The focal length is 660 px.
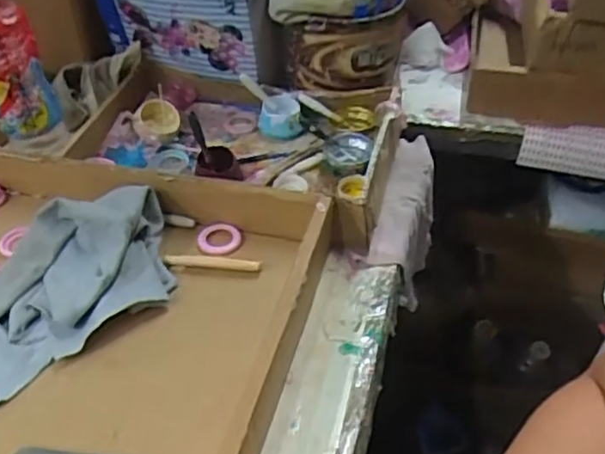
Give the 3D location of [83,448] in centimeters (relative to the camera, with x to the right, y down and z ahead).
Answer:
(-14.4, 14.6, 43.3)

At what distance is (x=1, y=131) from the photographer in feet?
2.04

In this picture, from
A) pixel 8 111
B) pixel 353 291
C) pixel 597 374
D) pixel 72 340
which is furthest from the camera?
pixel 8 111

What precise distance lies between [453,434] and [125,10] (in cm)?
73.4

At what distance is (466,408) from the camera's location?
1.01 m

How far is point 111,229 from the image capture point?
0.52 metres

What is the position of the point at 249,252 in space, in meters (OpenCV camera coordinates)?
(-0.044, 0.021, 0.554)

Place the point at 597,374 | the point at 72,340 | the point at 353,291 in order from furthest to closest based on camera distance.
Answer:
1. the point at 353,291
2. the point at 72,340
3. the point at 597,374

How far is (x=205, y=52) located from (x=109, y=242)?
26.3 cm

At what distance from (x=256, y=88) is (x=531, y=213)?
486 mm

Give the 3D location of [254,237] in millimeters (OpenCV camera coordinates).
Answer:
(-42, 9, 577)

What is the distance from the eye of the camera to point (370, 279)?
0.55m

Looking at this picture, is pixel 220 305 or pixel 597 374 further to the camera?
pixel 220 305

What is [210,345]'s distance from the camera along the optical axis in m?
0.50

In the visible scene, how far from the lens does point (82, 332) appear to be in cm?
48.5

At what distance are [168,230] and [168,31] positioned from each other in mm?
223

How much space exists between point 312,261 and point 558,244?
20.68 inches

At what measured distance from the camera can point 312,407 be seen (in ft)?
1.51

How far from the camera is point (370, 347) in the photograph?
19.47 inches

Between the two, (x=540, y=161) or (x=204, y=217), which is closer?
(x=204, y=217)

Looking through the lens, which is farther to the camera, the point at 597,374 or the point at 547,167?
the point at 547,167

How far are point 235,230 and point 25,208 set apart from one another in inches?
8.26

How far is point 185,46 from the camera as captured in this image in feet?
2.25
